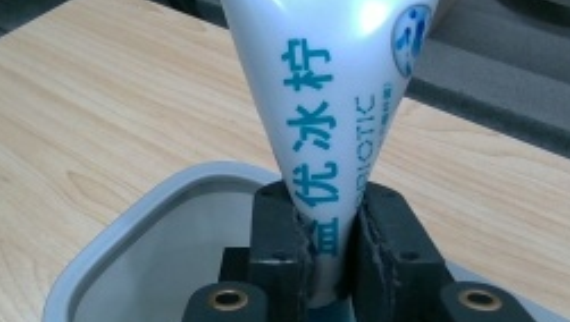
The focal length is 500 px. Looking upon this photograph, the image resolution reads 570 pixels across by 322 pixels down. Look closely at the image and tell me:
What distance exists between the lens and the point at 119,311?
142 millimetres

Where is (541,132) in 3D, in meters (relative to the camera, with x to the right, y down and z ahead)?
(0.645, -0.070, 1.248)

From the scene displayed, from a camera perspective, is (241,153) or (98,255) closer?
(98,255)

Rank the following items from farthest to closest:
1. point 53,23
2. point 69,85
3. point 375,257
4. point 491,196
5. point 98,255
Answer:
point 53,23
point 69,85
point 491,196
point 98,255
point 375,257

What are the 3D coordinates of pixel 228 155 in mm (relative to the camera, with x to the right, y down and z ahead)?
(-36, -3, 313)

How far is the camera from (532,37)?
1.550 m

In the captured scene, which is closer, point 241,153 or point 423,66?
point 241,153

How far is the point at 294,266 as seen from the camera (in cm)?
7.6

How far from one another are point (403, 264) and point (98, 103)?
313mm

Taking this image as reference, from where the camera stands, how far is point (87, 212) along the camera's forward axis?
27.8 centimetres

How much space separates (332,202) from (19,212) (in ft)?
0.813

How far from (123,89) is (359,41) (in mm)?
307

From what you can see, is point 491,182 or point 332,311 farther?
point 491,182

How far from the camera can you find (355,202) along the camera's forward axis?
0.298ft

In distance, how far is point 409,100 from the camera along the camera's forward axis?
1.166ft

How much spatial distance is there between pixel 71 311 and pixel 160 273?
0.037 meters

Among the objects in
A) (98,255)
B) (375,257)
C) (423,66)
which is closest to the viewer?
(375,257)

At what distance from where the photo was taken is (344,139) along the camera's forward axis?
0.084 m

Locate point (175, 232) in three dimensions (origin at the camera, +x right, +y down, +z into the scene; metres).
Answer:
(-0.034, 0.023, 0.154)

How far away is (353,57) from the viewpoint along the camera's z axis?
0.079 metres

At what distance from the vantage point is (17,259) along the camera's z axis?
255mm

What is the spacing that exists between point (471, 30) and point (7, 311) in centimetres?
158.7

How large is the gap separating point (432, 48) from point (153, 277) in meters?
1.479
